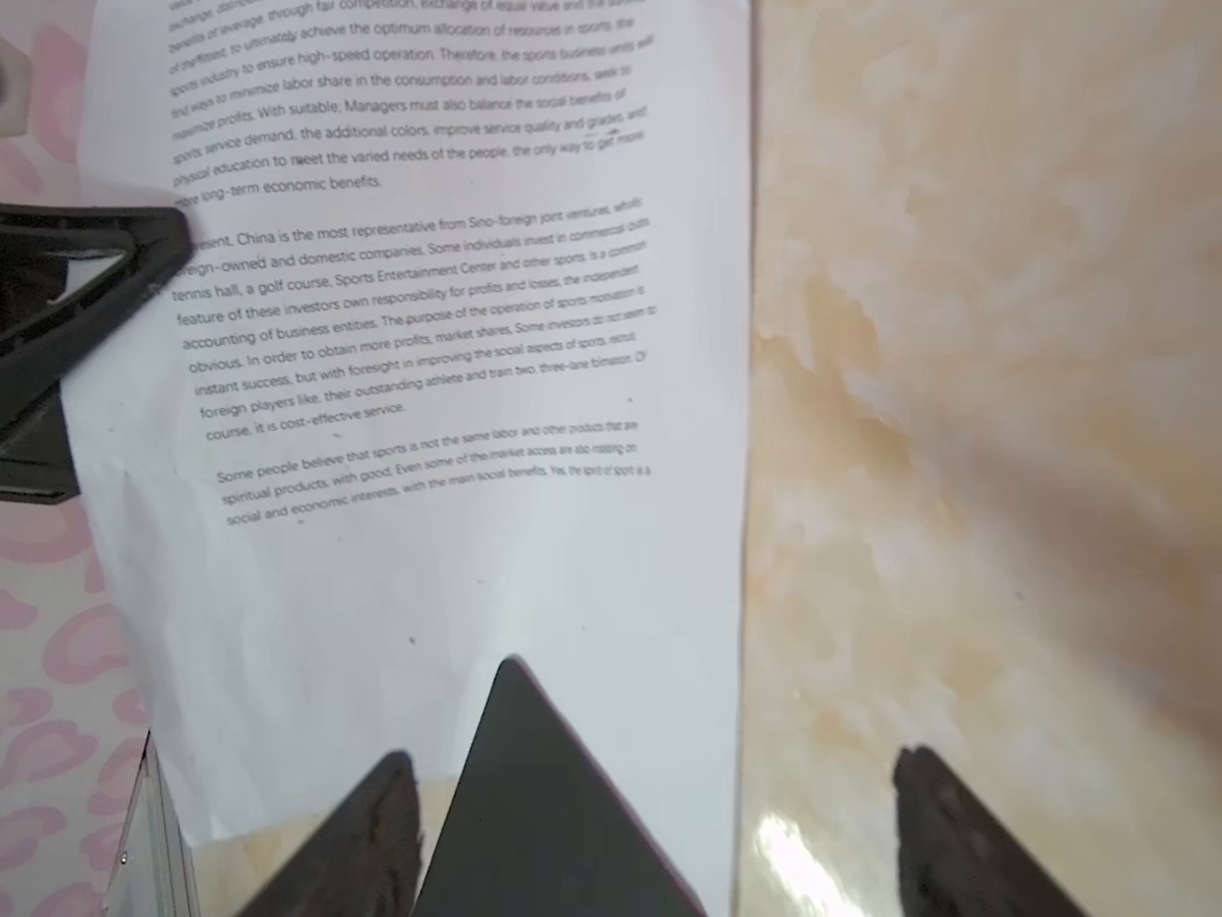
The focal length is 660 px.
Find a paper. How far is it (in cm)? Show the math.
Location: (406, 435)
Edges: (95, 355), (745, 370)
Size in pixels = sqrt((745 - 95)^2 + (370 - 355)^2) = 650 px
Actual size: about 19.4 cm
Distance = focal length * actual size / size in pixels = 660 * 19.4 / 650 = 19.7 cm
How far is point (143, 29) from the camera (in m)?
0.22
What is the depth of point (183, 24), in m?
0.21
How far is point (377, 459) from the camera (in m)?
0.21
